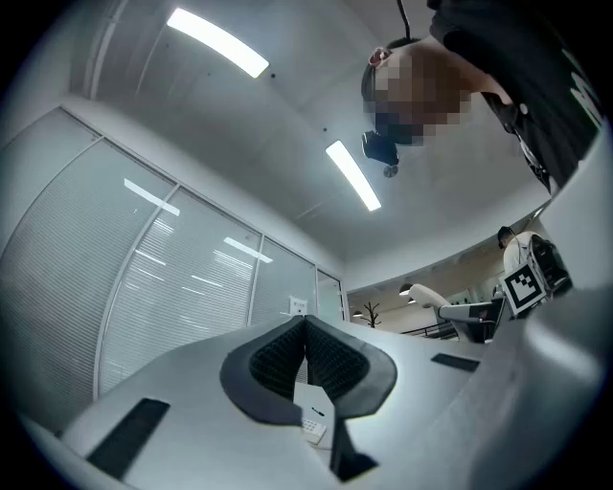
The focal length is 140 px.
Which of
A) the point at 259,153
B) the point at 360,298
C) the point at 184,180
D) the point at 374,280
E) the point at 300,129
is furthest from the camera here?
the point at 360,298

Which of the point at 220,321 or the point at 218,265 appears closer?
the point at 220,321

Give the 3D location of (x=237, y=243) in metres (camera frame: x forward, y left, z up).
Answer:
(1.423, 0.683, 0.019)

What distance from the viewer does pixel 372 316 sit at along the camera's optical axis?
2167 mm

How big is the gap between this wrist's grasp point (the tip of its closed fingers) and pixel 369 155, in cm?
31.5

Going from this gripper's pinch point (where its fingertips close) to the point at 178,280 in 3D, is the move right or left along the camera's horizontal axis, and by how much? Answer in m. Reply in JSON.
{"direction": "left", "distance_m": 0.943}

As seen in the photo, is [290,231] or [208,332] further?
[290,231]

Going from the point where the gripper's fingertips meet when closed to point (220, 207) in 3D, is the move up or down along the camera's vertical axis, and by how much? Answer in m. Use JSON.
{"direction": "up", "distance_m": 0.458}

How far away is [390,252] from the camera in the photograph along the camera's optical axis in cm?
259.7

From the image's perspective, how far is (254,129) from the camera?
1686 mm

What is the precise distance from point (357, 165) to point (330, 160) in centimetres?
83.8

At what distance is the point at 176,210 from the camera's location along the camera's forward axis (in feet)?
3.375

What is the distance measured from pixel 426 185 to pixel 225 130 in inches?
146.15

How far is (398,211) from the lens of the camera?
9.027 feet

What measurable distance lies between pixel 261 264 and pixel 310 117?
206.0 centimetres

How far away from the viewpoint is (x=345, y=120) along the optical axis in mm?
1620

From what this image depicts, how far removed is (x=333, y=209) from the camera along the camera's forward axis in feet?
9.261

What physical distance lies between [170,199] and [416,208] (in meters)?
3.865

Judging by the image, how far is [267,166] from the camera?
212.5 cm

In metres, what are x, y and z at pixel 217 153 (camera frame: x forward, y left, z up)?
(1.594, 1.147, 1.241)

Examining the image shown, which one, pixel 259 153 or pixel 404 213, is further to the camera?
pixel 404 213

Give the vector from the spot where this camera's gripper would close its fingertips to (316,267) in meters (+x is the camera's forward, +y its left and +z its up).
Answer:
(2.254, -0.214, -0.313)

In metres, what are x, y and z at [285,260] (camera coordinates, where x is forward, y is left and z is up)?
(1.879, 0.225, -0.203)

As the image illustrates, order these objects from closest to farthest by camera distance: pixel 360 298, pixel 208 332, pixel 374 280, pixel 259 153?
pixel 208 332, pixel 259 153, pixel 374 280, pixel 360 298

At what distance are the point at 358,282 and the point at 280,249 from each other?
1.824m

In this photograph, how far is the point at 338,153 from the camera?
133.4 cm

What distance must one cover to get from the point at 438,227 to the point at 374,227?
1.299 meters
